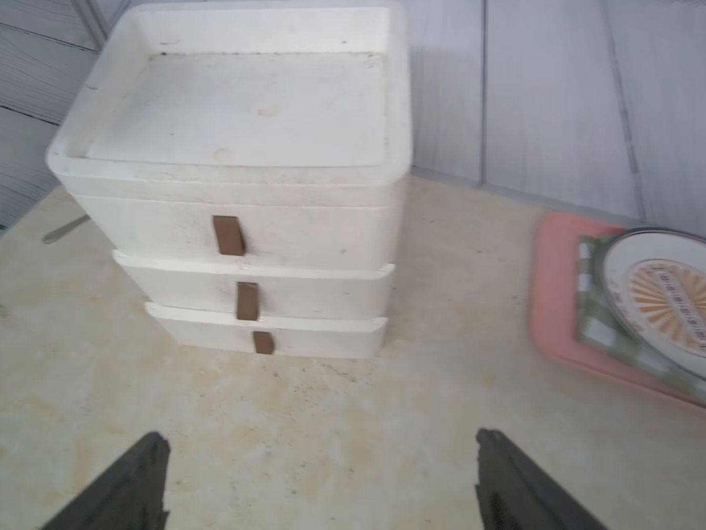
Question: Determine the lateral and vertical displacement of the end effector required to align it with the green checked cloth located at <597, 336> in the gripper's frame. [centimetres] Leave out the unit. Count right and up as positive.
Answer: [30.5, -18.0]

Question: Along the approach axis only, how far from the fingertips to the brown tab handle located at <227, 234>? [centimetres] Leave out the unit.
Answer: 17.4

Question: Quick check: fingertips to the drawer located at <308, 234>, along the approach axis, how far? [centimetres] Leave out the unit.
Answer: 17.2

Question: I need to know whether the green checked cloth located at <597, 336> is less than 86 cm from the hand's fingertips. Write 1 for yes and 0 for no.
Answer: 1

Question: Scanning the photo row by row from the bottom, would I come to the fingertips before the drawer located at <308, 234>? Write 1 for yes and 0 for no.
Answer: 1

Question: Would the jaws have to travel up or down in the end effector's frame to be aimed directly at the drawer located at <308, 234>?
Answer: down

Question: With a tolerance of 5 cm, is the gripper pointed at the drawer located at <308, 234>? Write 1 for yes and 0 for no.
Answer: 1

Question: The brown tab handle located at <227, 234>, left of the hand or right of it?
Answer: left

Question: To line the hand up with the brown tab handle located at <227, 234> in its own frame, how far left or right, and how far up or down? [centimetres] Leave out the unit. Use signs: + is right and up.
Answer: [-7.7, -2.8]

